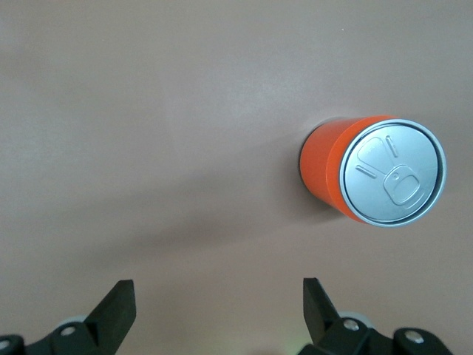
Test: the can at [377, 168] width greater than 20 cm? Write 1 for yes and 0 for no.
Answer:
0
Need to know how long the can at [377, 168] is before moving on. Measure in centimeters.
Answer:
Roughly 24.9 cm.
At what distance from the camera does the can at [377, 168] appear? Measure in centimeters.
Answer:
The depth is 43.0 cm.
